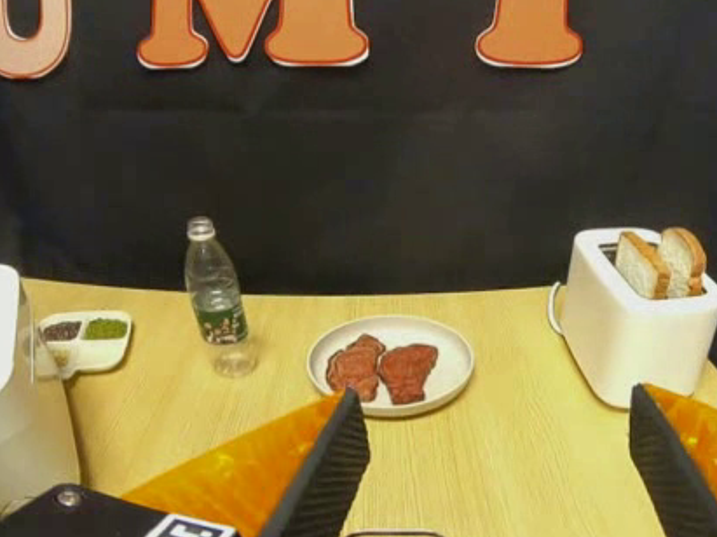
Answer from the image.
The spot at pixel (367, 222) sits 85.6 cm from the camera.
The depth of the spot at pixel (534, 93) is 73.3 cm.
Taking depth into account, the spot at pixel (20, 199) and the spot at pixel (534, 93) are 90.6 cm apart.
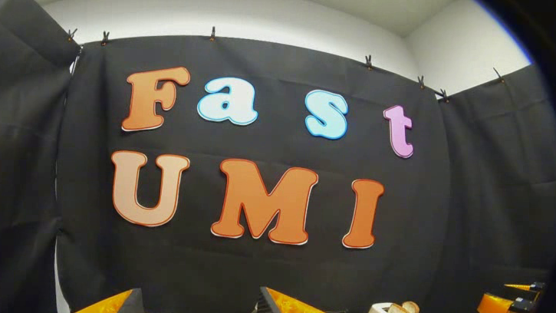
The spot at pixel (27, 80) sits 51.0 cm from the camera.
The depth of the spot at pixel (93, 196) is 77.5 cm.
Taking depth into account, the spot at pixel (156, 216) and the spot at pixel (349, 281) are 80.0 cm apart.
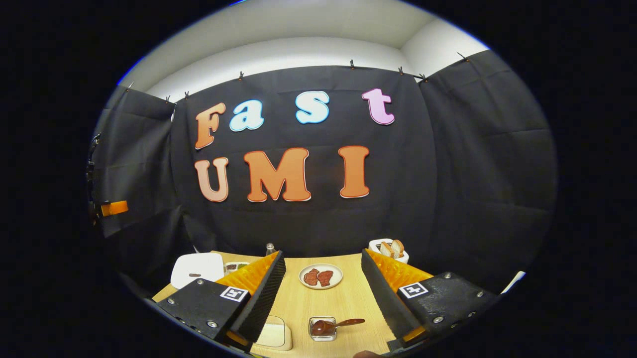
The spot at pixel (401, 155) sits 81.8 cm from the camera.
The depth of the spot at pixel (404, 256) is 48.1 cm.
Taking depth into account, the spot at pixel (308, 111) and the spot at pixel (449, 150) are 85.5 cm apart.
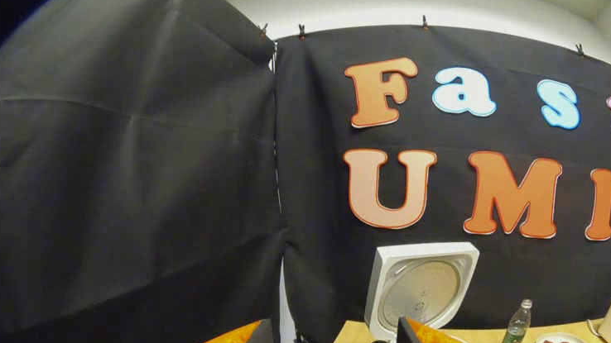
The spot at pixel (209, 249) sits 66.3 cm from the camera.
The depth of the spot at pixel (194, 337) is 52.3 cm.
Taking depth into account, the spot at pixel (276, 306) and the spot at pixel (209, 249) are 50.6 cm apart.
